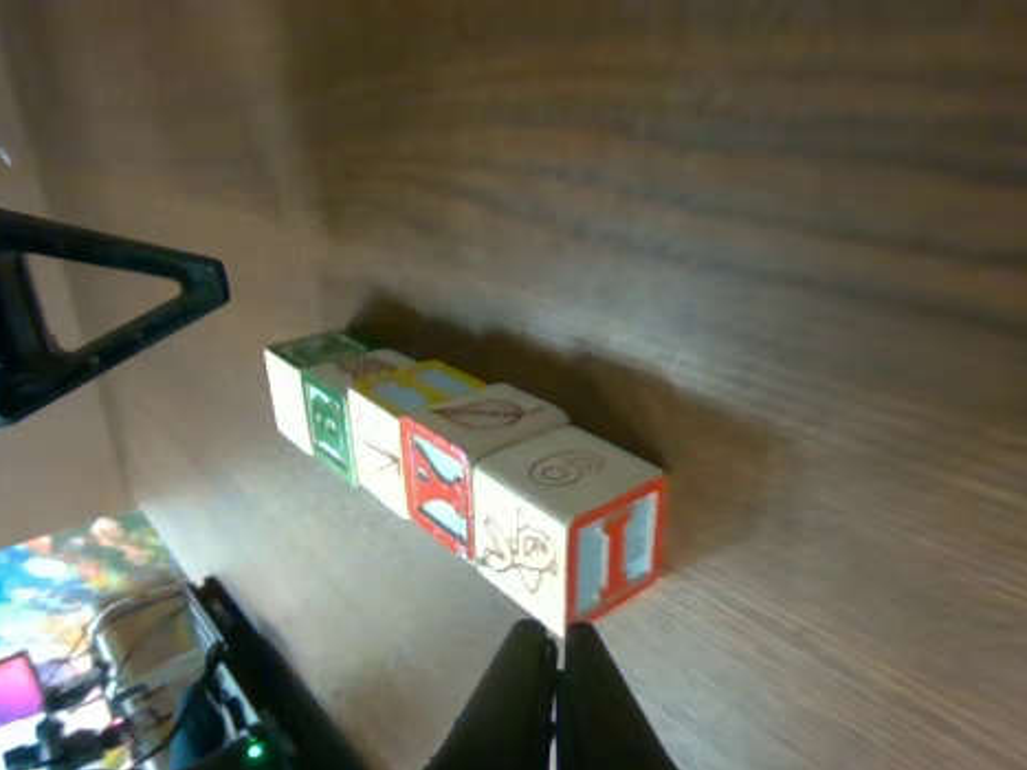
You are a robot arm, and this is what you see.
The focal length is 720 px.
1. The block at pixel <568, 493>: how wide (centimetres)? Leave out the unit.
4.6
